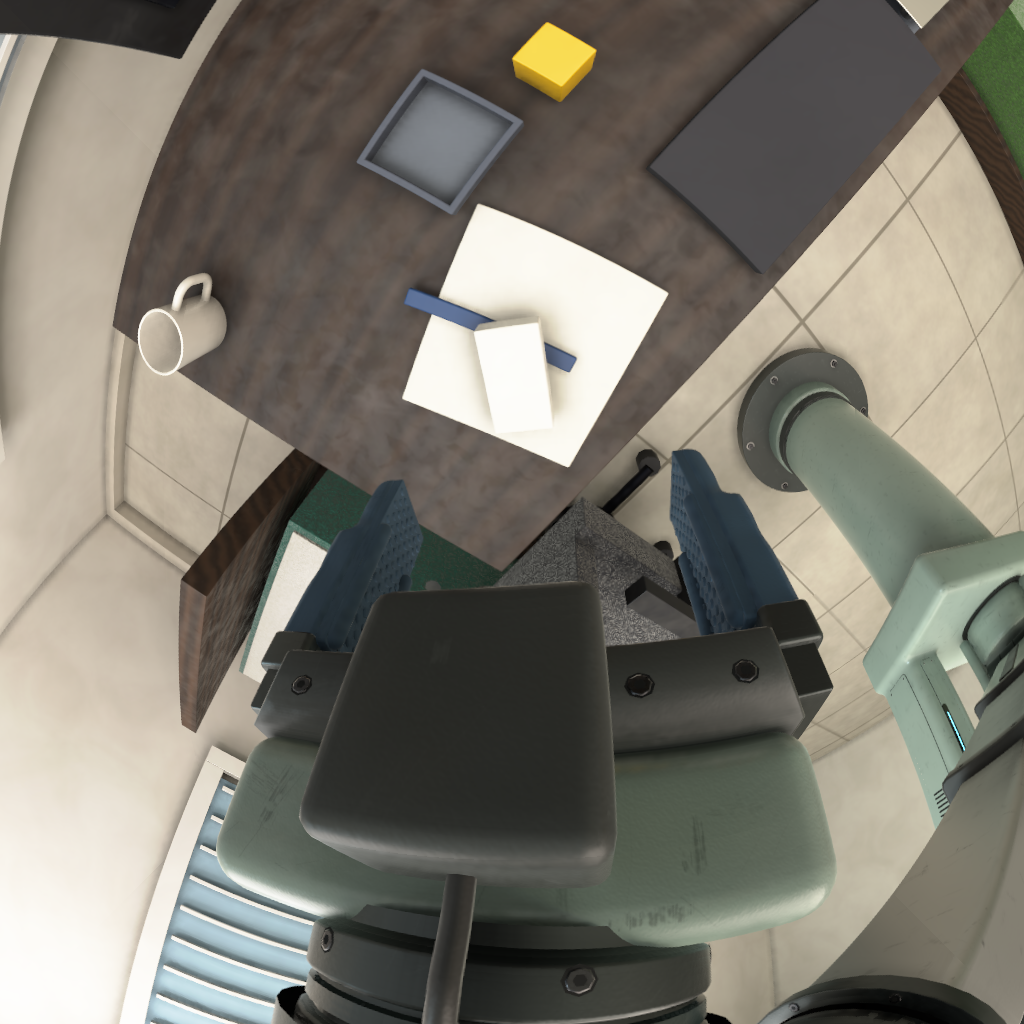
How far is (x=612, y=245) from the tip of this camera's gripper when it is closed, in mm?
327

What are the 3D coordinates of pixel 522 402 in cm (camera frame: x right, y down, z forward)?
(1.0, -10.6, 42.0)

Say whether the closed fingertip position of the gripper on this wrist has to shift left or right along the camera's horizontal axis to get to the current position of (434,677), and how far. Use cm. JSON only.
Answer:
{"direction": "left", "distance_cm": 1.8}

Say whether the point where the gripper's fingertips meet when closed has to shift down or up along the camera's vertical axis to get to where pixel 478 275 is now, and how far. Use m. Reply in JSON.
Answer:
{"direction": "up", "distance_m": 0.219}

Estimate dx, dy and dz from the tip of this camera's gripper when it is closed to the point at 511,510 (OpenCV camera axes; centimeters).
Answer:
(-1.0, 0.4, 38.2)

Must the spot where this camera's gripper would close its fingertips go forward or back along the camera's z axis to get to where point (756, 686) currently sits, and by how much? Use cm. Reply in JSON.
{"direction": "back", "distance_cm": 9.9}

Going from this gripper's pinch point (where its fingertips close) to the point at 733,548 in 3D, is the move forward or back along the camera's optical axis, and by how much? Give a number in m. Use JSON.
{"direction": "back", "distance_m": 0.060}

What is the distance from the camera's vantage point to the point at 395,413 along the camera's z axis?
0.47 meters

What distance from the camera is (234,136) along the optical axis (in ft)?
0.93

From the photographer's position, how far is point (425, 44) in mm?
241

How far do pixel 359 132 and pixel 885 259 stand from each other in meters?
1.41

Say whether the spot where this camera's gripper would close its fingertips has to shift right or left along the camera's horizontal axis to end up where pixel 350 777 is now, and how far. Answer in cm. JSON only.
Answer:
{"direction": "left", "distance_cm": 2.6}

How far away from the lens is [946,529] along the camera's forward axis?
526mm

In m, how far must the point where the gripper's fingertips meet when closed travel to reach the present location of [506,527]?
0.40

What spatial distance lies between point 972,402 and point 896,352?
0.54m

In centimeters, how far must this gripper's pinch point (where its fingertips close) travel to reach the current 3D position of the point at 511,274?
30.9

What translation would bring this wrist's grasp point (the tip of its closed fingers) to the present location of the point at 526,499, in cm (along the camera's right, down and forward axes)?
(0.8, -1.0, 37.1)

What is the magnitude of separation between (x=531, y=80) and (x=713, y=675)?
0.44 meters

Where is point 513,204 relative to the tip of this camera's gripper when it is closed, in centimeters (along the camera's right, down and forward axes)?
(-0.8, -27.8, 18.3)

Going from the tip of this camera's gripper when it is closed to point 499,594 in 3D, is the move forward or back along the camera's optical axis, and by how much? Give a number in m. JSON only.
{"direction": "back", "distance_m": 0.102}
